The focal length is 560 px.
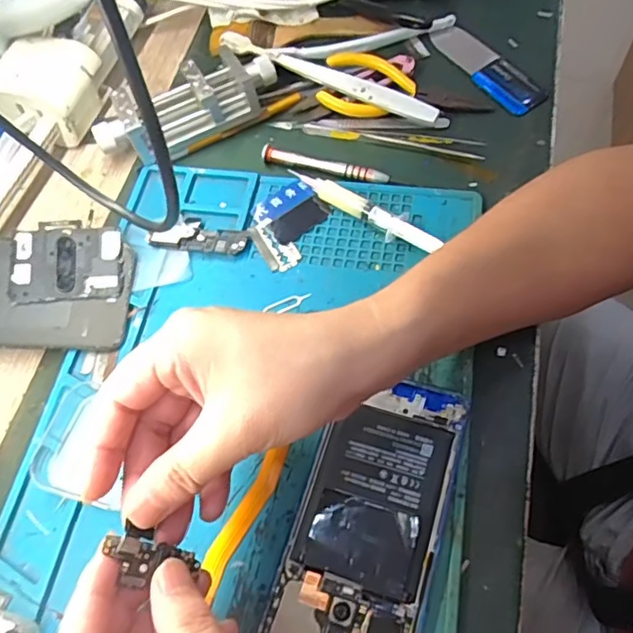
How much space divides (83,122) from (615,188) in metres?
0.369

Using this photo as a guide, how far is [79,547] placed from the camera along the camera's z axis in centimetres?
30.9

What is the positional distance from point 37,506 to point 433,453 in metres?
0.221

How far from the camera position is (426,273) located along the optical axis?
10.39 inches

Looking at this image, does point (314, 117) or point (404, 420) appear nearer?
point (404, 420)

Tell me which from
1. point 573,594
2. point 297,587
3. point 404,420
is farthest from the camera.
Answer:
point 573,594

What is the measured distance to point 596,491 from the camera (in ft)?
1.748

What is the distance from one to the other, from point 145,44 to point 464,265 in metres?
0.365

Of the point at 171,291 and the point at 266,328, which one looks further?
the point at 171,291

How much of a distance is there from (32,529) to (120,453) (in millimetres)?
112

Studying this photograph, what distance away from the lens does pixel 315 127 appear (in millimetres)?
422

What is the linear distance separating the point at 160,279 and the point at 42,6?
21.9 cm

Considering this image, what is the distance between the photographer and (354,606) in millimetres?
274

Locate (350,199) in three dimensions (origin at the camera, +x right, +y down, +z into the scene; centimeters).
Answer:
(2.3, -7.9, 37.8)

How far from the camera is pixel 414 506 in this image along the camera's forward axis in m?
0.288

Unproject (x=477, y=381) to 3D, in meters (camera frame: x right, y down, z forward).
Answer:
(0.094, 0.037, 0.323)

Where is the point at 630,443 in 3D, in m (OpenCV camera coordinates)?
(0.297, 0.119, 0.515)

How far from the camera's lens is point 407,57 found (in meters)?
0.429

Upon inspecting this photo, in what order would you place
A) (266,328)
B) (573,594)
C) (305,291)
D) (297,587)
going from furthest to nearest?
(573,594) → (305,291) → (297,587) → (266,328)

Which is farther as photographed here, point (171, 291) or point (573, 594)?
point (573, 594)

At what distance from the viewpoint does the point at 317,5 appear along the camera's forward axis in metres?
0.470

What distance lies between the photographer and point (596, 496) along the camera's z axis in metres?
0.531

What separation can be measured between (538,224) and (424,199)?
0.107 meters
